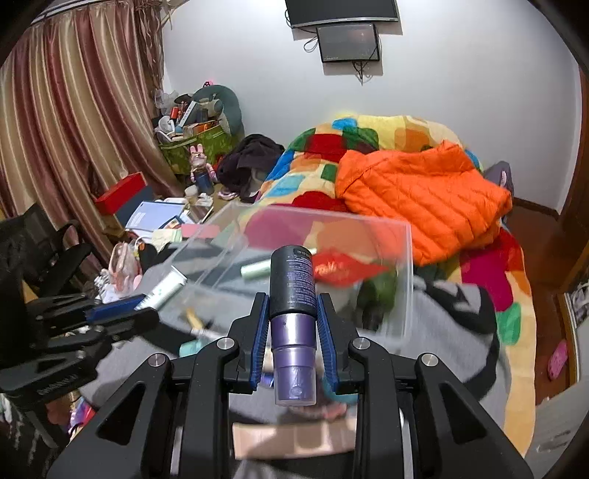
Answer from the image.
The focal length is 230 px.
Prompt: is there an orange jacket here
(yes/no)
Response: Yes

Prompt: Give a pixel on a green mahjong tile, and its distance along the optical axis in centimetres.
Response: I don't see any green mahjong tile in this image.

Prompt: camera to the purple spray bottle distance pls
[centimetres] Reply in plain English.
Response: The depth is 11.3 centimeters.

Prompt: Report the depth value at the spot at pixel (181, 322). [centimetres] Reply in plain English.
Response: It's 25.6 centimeters away.

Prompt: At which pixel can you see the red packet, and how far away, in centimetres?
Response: (338, 271), 24.4 centimeters

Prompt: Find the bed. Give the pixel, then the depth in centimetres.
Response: (478, 280), 36.0 centimeters

